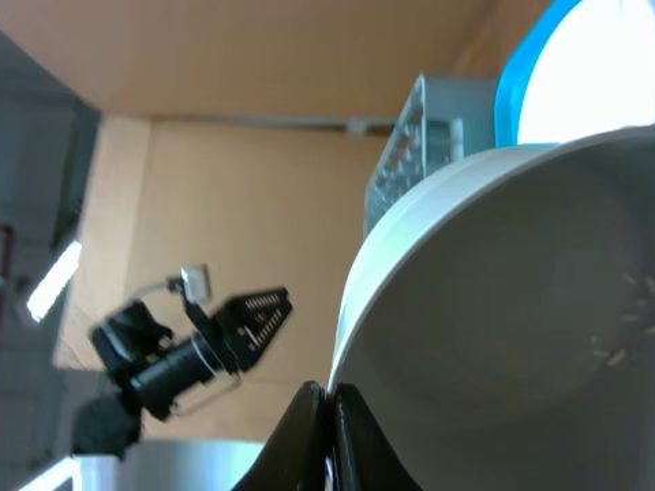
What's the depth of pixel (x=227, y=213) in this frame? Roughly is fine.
About 113 centimetres from the camera.
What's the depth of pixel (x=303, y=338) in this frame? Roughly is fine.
About 110 centimetres from the camera.
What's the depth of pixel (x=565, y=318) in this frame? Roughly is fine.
About 14 centimetres from the camera.
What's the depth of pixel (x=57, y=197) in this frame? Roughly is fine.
About 325 centimetres from the camera.
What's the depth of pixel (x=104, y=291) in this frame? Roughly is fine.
About 106 centimetres from the camera.
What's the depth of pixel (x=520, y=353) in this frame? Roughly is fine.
About 15 centimetres from the camera.
